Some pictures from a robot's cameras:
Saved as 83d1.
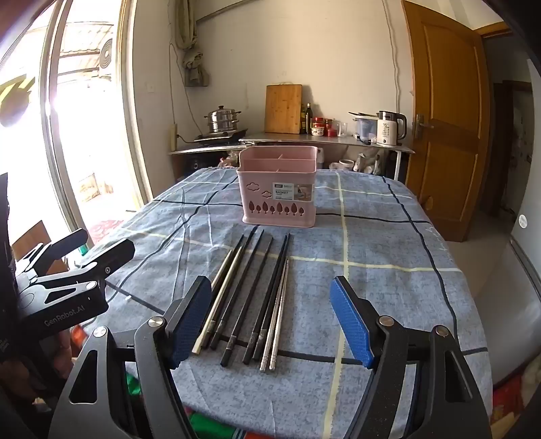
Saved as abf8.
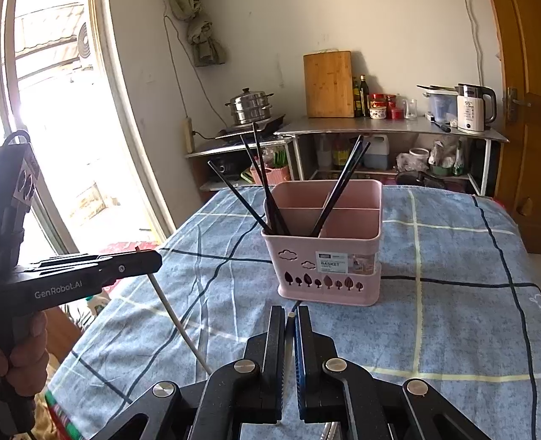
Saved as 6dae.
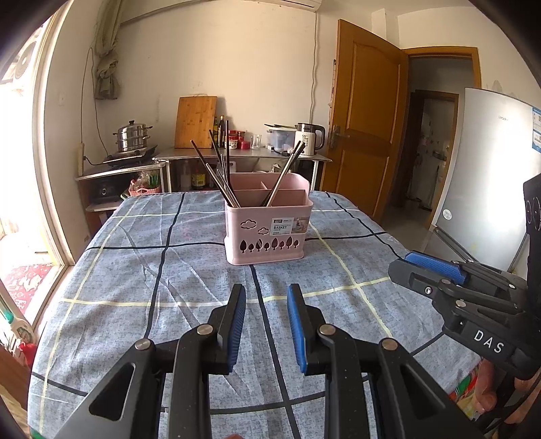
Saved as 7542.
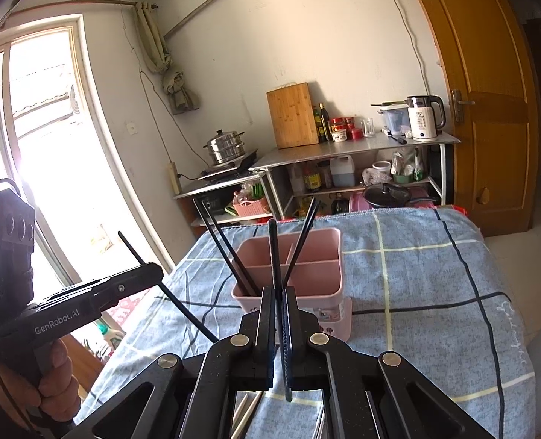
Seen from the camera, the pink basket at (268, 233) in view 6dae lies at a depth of 35.5 cm.
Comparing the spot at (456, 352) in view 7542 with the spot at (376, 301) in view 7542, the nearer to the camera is the spot at (456, 352) in view 7542.
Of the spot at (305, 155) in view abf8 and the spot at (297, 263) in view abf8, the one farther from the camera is the spot at (305, 155) in view abf8.
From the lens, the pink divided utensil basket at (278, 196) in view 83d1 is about 38.4 cm away.
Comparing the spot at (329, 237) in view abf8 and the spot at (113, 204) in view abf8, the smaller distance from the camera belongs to the spot at (329, 237) in view abf8.
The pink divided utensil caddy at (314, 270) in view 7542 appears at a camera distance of 29.0 cm.
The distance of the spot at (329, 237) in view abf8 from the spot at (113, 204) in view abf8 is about 405.5 cm.
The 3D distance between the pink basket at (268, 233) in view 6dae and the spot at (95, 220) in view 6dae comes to 161.9 cm.
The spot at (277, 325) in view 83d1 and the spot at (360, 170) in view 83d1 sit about 159.6 cm from each other.
